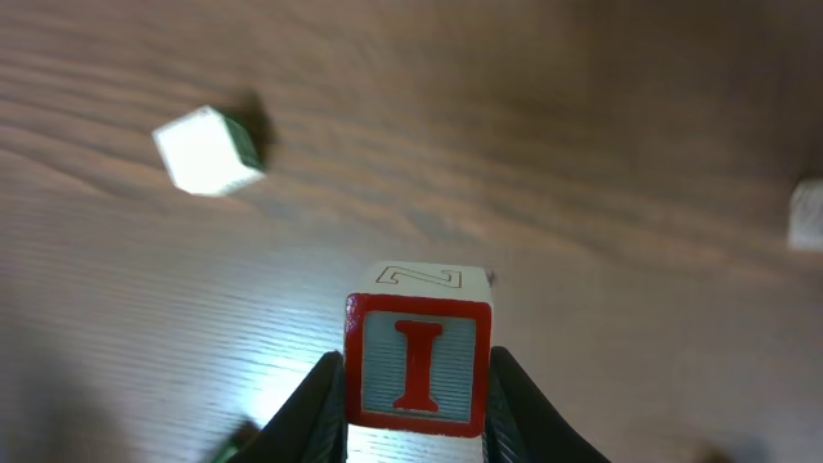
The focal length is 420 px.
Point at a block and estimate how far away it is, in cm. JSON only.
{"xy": [418, 306], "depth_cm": 8.2}
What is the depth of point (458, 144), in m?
0.212
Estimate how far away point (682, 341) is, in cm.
21.1
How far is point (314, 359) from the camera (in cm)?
21.9
